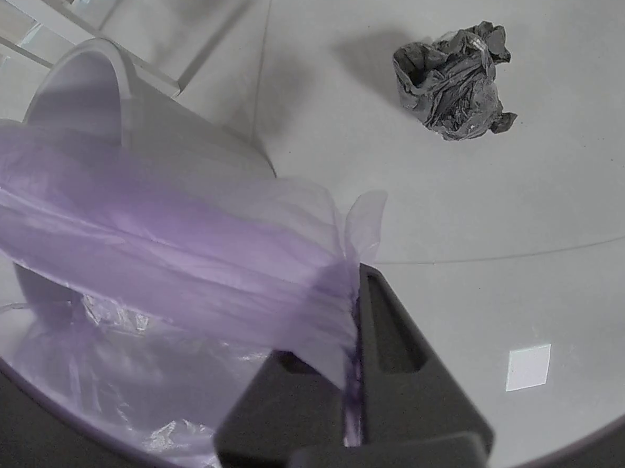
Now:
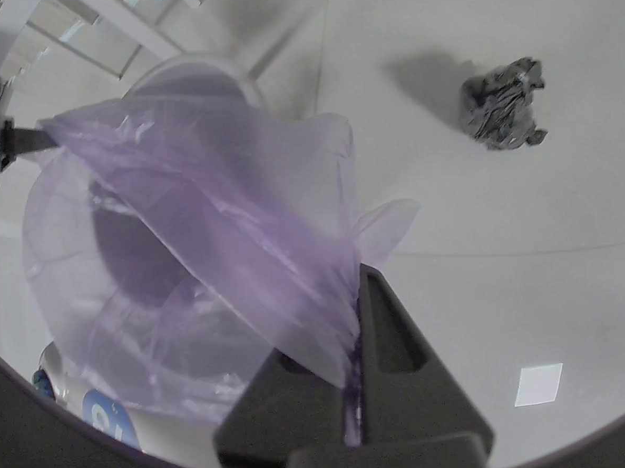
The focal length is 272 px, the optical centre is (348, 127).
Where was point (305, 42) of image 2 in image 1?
[250, 26]
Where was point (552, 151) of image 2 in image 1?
[523, 139]
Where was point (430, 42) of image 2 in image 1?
[383, 19]
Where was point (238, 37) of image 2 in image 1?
[184, 27]
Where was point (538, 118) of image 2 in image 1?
[504, 99]
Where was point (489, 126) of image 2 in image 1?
[441, 111]
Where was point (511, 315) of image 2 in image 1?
[481, 325]
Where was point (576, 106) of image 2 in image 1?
[552, 86]
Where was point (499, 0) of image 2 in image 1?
out of view
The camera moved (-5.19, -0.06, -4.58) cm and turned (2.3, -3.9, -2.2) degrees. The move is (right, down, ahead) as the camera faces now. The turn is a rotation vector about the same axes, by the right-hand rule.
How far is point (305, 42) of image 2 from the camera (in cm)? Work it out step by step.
In image 1: (250, 26)
Lens distortion: too large to triangulate
Estimated depth ~ 50.1 cm
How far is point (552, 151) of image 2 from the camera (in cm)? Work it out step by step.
In image 1: (523, 139)
Lens distortion: too large to triangulate
Estimated depth ~ 32.8 cm
